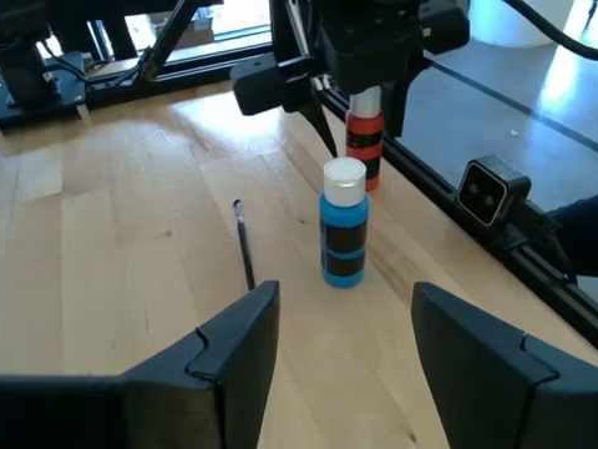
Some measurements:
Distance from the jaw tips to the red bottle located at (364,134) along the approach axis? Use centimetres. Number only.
26.9
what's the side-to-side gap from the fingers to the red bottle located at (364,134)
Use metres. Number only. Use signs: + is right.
0.039
